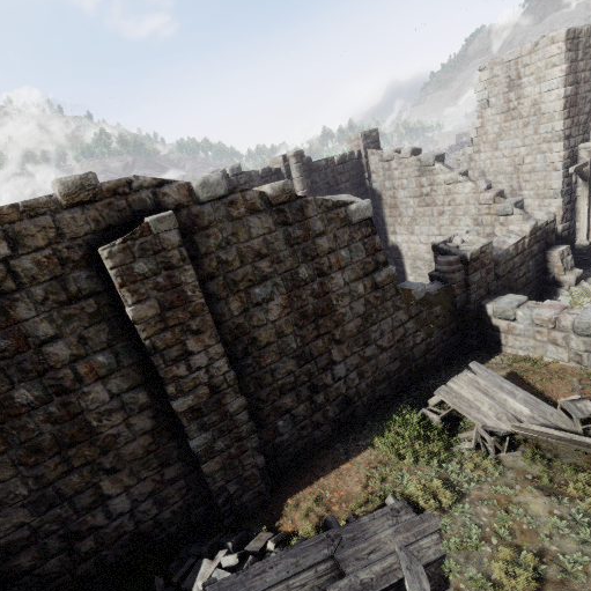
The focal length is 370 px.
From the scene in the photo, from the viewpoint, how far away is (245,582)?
17.1ft

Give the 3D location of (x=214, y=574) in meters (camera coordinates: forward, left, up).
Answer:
(6.28, 1.42, -4.92)

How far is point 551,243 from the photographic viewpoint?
1439cm

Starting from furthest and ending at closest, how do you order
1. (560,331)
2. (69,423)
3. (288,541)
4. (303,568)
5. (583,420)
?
(560,331) > (583,420) > (288,541) > (69,423) > (303,568)

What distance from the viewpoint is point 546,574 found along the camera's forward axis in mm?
5350

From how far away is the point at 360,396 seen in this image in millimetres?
10254

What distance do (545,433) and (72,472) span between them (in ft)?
30.6

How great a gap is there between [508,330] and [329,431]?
6486mm

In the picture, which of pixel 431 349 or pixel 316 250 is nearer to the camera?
pixel 316 250

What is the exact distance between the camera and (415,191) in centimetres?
1846

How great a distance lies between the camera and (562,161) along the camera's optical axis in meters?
16.6

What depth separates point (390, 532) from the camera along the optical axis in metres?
6.32

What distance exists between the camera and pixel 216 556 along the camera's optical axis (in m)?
6.73

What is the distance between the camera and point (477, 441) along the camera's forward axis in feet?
27.3

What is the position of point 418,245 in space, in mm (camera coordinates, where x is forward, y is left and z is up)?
(19536, -6541, 2580)

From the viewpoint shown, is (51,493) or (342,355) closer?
(51,493)

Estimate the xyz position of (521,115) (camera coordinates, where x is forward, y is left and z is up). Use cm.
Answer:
(1770, -1076, 851)

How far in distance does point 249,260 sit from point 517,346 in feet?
29.1

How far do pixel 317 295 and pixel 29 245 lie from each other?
5591 mm

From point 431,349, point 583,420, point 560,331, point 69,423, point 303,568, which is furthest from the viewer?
point 431,349

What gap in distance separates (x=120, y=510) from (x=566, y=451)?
9.27 metres

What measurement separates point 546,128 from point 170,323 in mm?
18698
